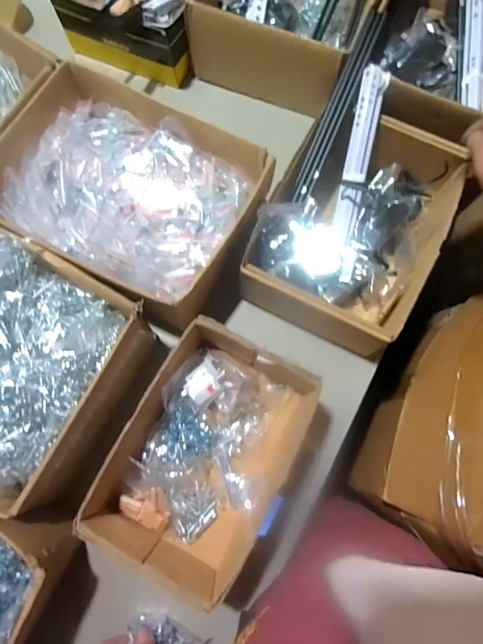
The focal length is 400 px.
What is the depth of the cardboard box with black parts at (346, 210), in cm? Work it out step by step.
Edges: (417, 89), (303, 329)
Physical span ~ 36.6 cm
Span in the image = sqrt((417 - 303)**2 + (329 - 89)**2) = 266 px
Distance = focal length * physical span / span in the image = 400 * 36.6 / 266 = 55.0 cm
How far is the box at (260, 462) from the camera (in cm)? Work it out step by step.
Edges: (266, 351), (147, 571)
Physical span ~ 29.9 cm
Span in the image = sqrt((266 - 147)**2 + (571 - 351)**2) = 250 px
Distance = focal length * physical span / span in the image = 400 * 29.9 / 250 = 47.8 cm
